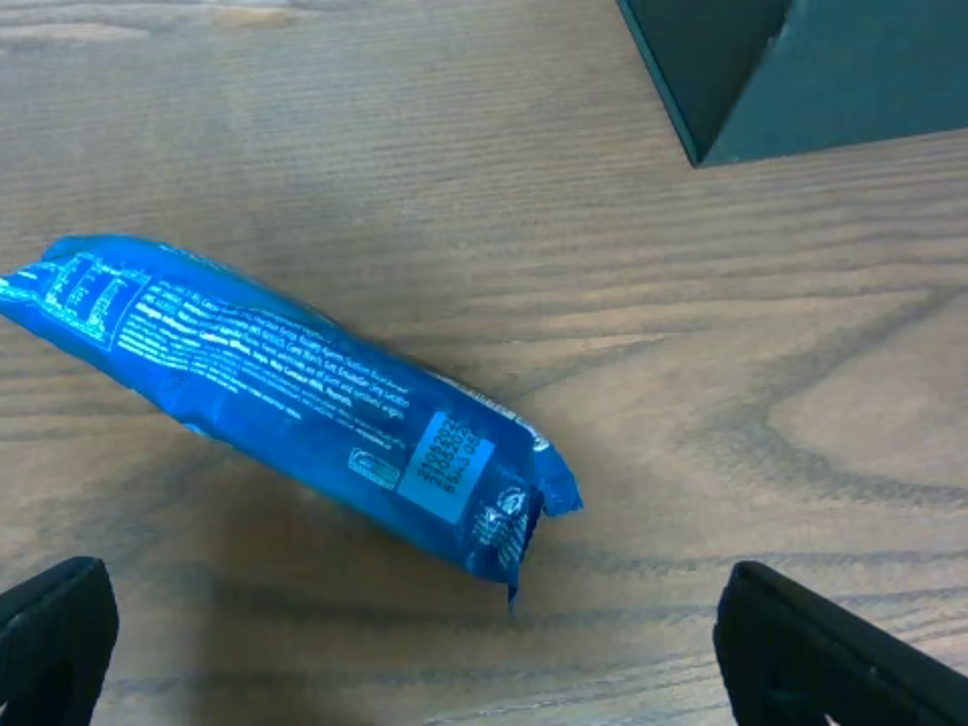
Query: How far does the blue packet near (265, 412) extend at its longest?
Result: 157 mm.
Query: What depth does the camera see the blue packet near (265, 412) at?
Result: 176 mm.
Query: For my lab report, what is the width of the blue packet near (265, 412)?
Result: 43 mm.
